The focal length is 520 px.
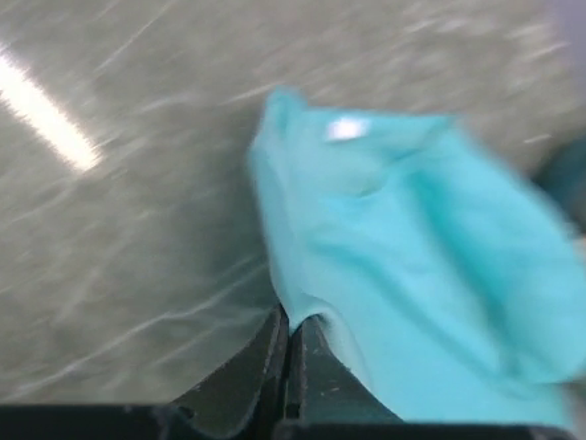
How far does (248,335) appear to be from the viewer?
1.331 ft

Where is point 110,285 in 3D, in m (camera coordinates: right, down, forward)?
(-0.125, 0.045, 0.358)

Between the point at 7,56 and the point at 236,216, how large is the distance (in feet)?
0.581

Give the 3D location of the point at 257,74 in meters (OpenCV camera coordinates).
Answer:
(-0.026, -0.109, 0.403)

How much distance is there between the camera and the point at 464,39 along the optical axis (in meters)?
0.496

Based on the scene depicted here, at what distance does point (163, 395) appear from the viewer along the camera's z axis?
37.6 centimetres

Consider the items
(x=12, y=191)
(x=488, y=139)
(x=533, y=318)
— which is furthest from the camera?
(x=488, y=139)

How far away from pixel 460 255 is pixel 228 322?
21.1 centimetres

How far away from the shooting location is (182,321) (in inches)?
15.00

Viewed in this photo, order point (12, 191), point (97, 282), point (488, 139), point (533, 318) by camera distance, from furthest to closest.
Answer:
point (488, 139), point (533, 318), point (97, 282), point (12, 191)

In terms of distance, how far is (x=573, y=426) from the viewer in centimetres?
60.3

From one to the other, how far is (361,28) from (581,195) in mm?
245

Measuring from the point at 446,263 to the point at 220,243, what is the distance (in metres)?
0.200

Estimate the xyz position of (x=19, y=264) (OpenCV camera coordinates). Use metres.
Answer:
(-0.173, 0.028, 0.333)

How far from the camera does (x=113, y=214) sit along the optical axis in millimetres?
358

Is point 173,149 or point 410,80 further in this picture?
point 410,80

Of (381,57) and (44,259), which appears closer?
(44,259)

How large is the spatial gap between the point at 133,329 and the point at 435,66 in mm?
346

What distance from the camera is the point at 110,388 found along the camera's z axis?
0.359 meters

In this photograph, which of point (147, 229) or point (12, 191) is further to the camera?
point (147, 229)

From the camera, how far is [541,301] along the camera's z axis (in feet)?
1.456

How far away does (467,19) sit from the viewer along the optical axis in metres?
0.496

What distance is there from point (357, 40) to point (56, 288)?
0.989ft
